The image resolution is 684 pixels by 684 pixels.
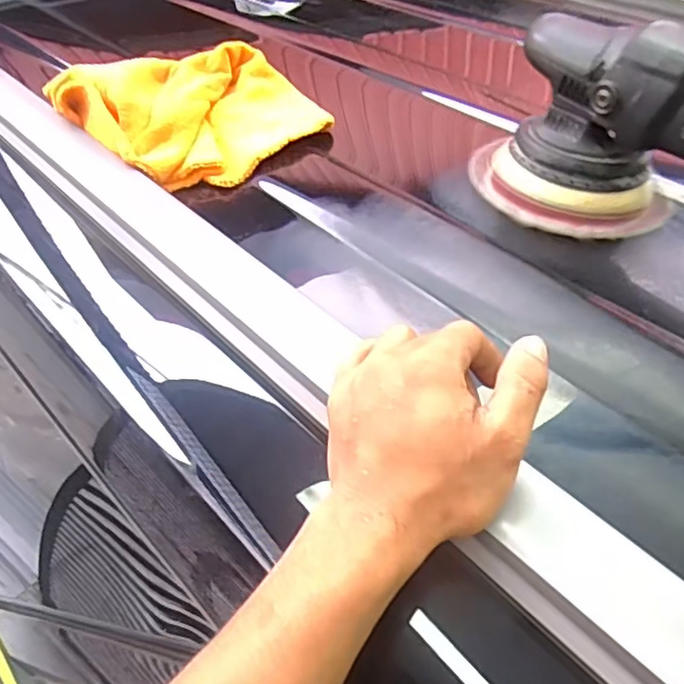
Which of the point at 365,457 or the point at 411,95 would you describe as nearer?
the point at 365,457

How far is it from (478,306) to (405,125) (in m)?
0.362

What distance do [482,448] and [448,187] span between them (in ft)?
1.059

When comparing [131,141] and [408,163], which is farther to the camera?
[408,163]

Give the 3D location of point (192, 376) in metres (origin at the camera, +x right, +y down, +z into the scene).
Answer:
(-0.123, 0.028, 0.506)

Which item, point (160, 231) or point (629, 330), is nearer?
point (629, 330)

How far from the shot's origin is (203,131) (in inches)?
22.64

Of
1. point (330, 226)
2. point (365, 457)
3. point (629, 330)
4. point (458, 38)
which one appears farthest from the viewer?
point (458, 38)

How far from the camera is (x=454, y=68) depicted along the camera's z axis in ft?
2.289

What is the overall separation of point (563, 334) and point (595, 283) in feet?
0.204

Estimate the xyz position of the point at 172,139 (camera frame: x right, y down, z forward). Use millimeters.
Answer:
(-155, -185, 559)

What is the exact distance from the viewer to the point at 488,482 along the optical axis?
275 mm

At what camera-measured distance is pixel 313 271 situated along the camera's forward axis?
0.464m

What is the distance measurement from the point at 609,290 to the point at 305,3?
2.488ft

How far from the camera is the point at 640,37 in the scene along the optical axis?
1.367ft

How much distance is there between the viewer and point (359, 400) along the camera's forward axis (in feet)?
1.018

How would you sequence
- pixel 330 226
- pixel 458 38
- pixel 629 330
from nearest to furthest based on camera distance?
pixel 629 330
pixel 330 226
pixel 458 38

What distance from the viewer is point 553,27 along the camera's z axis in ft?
1.569

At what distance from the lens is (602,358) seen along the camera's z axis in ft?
1.305

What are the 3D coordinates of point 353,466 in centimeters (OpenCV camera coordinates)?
(0.6, 6.0, 29.7)

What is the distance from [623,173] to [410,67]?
309 millimetres

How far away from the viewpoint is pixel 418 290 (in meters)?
0.445

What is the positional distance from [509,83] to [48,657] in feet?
2.583
